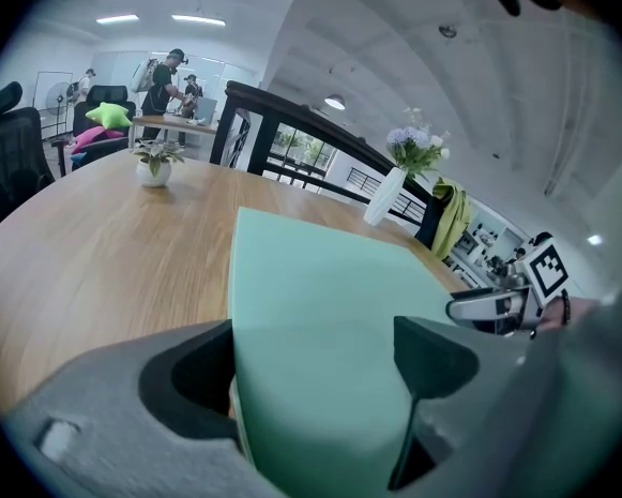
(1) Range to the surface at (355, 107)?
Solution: 181.1 inches
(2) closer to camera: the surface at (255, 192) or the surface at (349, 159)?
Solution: the surface at (255, 192)
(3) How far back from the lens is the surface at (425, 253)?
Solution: 23.2 inches
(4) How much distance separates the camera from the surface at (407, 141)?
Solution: 14.3 inches
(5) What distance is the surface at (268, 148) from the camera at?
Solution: 20.3 inches
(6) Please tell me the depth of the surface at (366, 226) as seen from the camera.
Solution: 20.0 inches
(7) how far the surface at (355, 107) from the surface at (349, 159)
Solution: 116.2 inches
